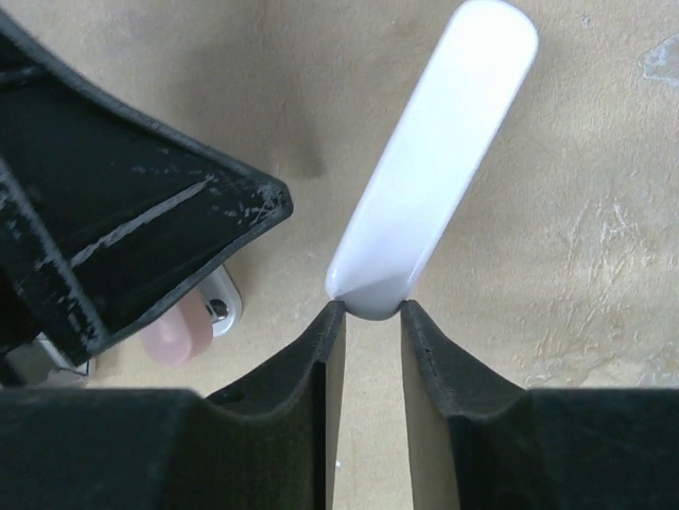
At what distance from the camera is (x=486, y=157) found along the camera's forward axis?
17.4 centimetres

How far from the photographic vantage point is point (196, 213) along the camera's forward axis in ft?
0.462

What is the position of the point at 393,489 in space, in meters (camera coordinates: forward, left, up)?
(0.227, -0.027, -0.118)

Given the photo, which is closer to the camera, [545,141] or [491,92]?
[491,92]

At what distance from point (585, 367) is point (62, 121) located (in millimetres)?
203

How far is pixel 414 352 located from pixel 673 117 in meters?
0.139

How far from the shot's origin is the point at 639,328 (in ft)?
0.590

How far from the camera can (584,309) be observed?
7.19 inches

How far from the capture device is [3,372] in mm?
98

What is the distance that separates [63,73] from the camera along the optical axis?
10.7 cm

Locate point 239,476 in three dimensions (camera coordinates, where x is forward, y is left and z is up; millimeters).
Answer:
(47, 10, -23)

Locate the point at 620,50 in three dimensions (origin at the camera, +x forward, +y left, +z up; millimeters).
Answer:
(155, -99, 72)

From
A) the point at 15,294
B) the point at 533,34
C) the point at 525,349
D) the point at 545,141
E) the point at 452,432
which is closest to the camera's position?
the point at 452,432

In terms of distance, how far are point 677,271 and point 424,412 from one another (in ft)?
0.511

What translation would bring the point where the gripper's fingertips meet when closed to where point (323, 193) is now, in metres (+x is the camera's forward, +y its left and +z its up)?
(0.043, 0.017, 0.043)

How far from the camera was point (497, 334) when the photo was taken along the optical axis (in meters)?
0.193

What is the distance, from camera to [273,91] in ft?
0.604

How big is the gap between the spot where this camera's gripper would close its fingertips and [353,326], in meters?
0.059

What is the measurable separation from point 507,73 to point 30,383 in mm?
141

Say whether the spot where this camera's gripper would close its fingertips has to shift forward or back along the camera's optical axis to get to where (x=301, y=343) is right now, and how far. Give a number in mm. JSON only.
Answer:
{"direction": "back", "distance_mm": 44}

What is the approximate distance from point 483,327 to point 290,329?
86mm

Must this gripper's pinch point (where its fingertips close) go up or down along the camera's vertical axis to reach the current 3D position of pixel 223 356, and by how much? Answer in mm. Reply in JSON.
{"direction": "down", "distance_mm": 31}

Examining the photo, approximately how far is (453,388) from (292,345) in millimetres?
40

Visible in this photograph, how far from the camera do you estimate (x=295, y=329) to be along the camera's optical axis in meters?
0.212

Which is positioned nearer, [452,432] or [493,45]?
[452,432]

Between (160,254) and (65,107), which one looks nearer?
(65,107)

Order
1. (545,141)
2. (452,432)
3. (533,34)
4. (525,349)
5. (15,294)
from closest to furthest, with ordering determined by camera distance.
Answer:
1. (452,432)
2. (15,294)
3. (533,34)
4. (545,141)
5. (525,349)
